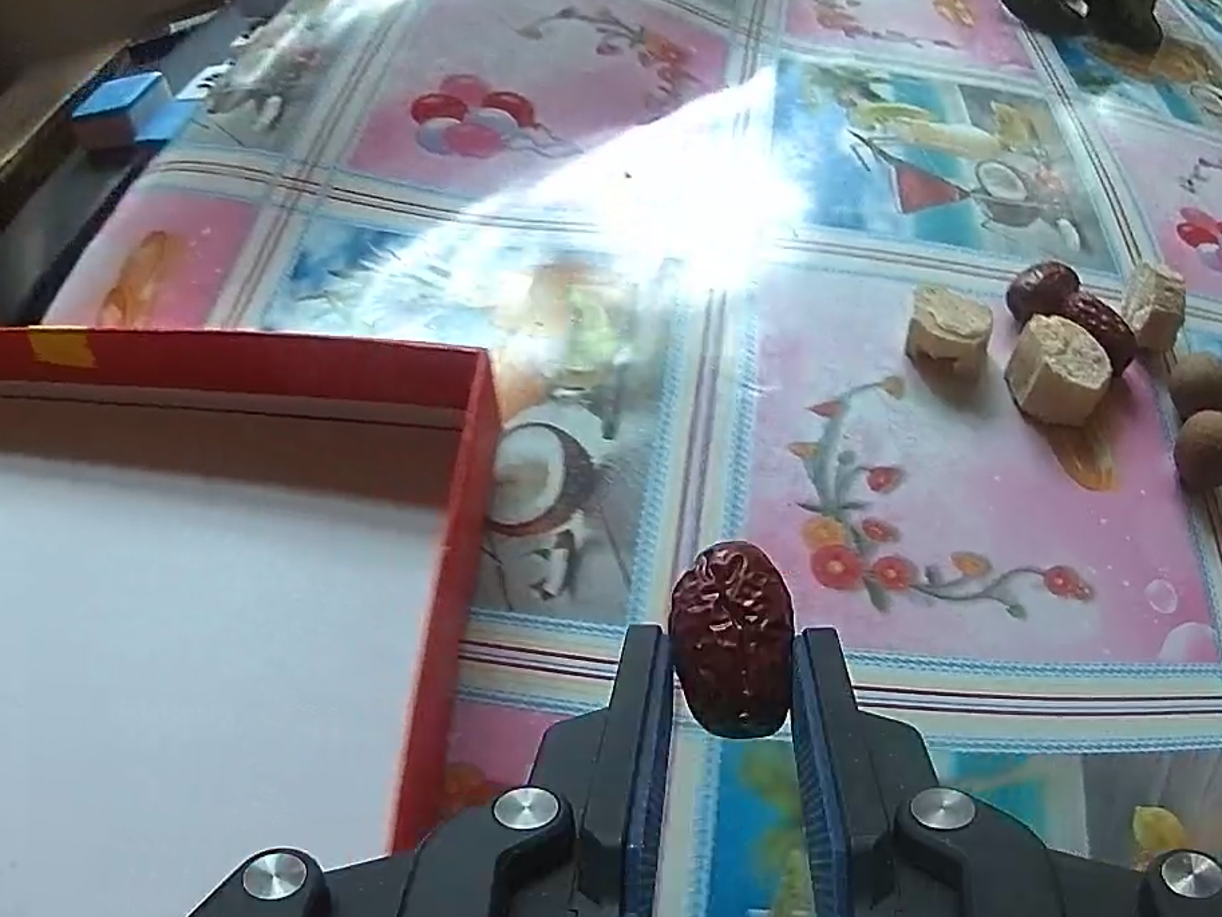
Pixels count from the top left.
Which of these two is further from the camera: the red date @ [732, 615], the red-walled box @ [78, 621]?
the red-walled box
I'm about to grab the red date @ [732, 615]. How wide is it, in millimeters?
~17 millimeters
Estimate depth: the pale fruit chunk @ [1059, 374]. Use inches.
~8.4 inches
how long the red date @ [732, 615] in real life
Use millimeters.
~30 millimeters
